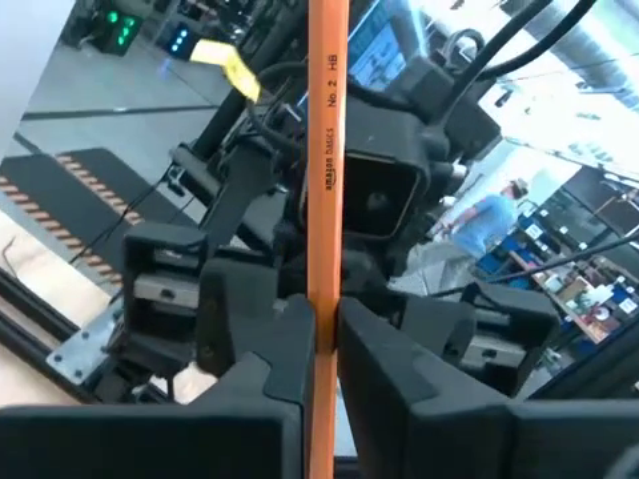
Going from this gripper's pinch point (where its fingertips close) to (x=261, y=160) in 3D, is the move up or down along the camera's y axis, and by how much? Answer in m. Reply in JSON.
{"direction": "up", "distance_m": 0.119}

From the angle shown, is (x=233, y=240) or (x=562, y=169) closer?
(x=233, y=240)

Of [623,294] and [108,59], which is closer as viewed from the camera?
[108,59]

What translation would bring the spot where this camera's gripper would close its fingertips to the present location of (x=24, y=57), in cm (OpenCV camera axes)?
(-22.2, -15.6, 19.4)

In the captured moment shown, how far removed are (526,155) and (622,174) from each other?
96.9 centimetres

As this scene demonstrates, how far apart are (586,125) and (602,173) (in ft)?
1.90

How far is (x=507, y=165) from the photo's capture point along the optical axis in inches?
203.67

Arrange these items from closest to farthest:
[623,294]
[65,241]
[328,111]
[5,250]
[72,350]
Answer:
[328,111] < [72,350] < [5,250] < [65,241] < [623,294]

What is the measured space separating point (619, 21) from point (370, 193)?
5107 millimetres

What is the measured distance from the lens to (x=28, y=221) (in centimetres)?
182.6

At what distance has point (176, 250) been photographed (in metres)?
0.17

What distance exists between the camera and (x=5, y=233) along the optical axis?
0.60 metres

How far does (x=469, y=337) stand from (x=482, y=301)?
0.072 ft

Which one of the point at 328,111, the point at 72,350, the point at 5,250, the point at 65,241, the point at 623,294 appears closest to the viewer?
the point at 328,111

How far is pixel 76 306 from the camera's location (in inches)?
23.36

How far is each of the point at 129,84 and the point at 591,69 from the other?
15.139 ft

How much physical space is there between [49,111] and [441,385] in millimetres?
3355

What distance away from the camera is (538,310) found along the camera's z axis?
182 millimetres

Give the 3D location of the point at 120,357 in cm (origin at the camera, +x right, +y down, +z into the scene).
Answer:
(-23.6, 13.9, 49.0)

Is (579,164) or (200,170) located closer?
(200,170)

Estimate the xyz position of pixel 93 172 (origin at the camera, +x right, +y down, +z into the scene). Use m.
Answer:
(-1.365, -0.407, 2.504)

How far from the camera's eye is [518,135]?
5110 millimetres

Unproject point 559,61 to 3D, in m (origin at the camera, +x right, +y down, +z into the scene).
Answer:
(2.462, -1.828, 4.608)

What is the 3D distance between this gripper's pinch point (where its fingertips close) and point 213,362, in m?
0.09

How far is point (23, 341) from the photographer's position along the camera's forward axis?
1.594 feet

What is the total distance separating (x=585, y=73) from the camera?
4550 millimetres

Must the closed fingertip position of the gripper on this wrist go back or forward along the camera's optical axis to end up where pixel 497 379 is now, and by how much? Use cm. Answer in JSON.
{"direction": "forward", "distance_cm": 8.6}
